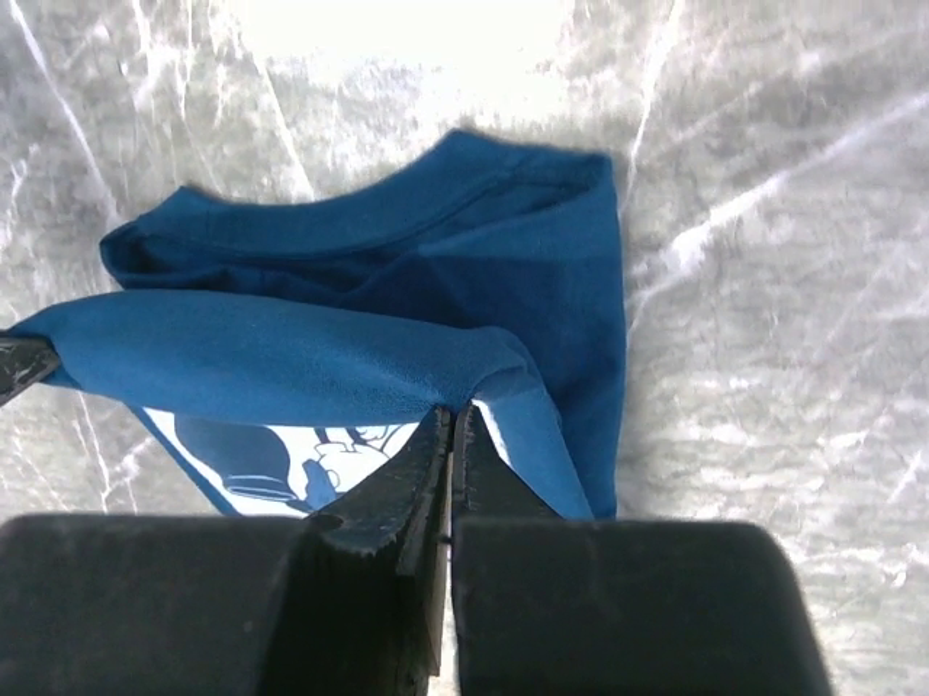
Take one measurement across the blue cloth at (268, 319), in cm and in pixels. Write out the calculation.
Real size ≈ 24.9 cm
Opposite edges: (32, 316), (623, 325)
Size in pixels = √((623 - 32)² + (325 - 316)²) = 591 px
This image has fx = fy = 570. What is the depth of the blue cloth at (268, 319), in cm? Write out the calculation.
Distance from the camera = focal length × real size / size in pixels = 570 × 24.9 / 591 = 24.0 cm
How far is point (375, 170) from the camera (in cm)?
22.6
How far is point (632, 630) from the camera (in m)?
0.030
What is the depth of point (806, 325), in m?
0.208
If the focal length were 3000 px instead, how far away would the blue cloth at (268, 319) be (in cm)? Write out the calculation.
Distance from the camera = focal length × real size / size in pixels = 3000 × 24.9 / 591 = 126.4 cm
